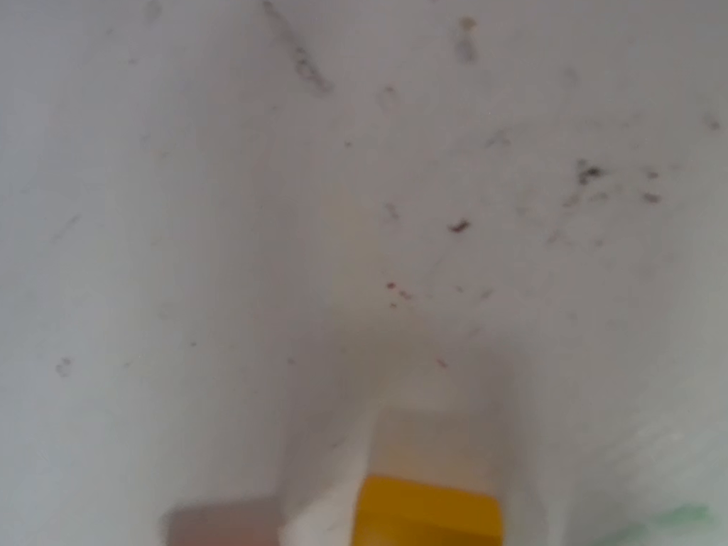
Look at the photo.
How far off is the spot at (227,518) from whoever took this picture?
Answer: Maybe 10.6 cm.
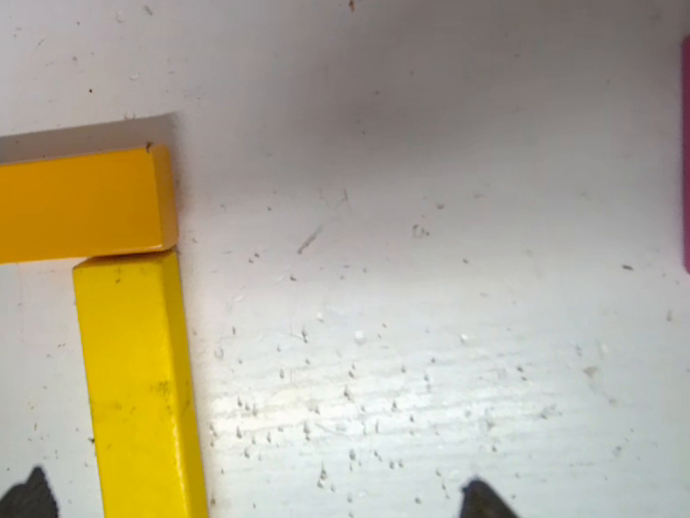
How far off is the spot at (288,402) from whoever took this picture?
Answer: Maybe 19.0 cm.
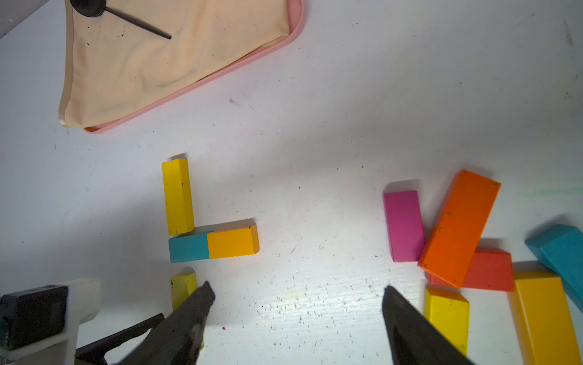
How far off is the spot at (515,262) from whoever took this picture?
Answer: Maybe 17.6 cm.
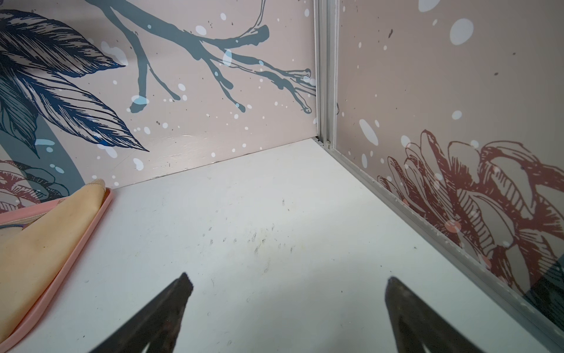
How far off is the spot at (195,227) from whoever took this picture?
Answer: Maybe 29.6 cm.
